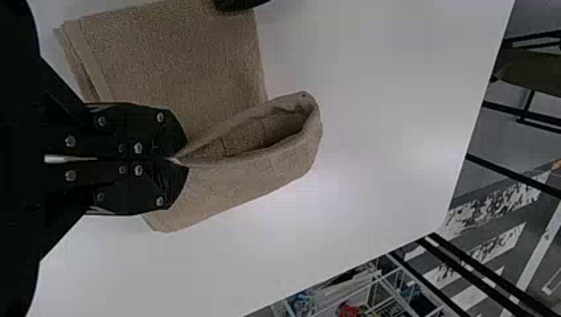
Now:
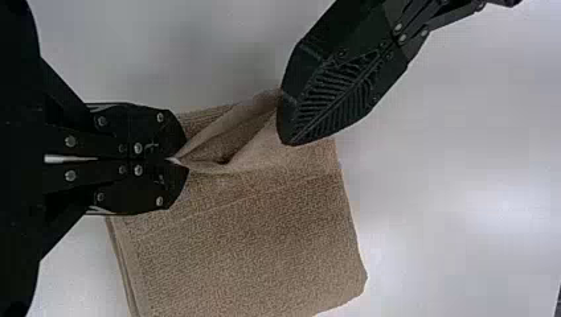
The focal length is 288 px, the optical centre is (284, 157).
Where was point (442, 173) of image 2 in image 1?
[372, 88]
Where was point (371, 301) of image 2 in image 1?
[310, 185]
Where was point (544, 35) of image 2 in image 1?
out of view
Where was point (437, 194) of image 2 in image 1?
[366, 105]
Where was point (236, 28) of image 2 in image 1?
out of view
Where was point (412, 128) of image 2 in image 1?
[350, 47]
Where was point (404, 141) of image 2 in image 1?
[343, 57]
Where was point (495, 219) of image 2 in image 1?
[410, 131]
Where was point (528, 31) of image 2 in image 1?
out of view
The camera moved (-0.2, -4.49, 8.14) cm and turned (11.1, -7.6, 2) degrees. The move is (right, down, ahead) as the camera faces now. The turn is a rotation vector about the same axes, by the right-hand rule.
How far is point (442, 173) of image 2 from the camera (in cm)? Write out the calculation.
Match in image 1: (372, 88)
Lens distortion: small
Corrected for the turn = (372, 88) rotated by (-11.1, 7.6, -2) degrees = (411, 139)
Disparity in y = 139 − 173 = -34 px
Pixels from centre = 139 − 157 = -18 px
Depth = (focal length × move down − pixels from centre × move ahead) / disparity = (288 × (-4.49) − (-18) × 8.14) / (-34) = (-1293.12 − (-146.52)) / (-34) = -1146.6 / (-34) = 33.7 cm
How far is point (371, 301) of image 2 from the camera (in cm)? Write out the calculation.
Match in image 1: (310, 185)
Lens distortion: small
Corrected for the turn = (310, 185) rotated by (-11.1, 7.6, -2) degrees = (353, 243)
Disparity in y = 243 − 301 = -58 px
Pixels from centre = 243 − 157 = 86 px
Depth = (focal length × move down − pixels from centre × move ahead) / disparity = (288 × (-4.49) − 86 × 8.14) / (-58) = (-1293.12 − 700.04) / (-58) = -1993.16 / (-58) = 34.4 cm
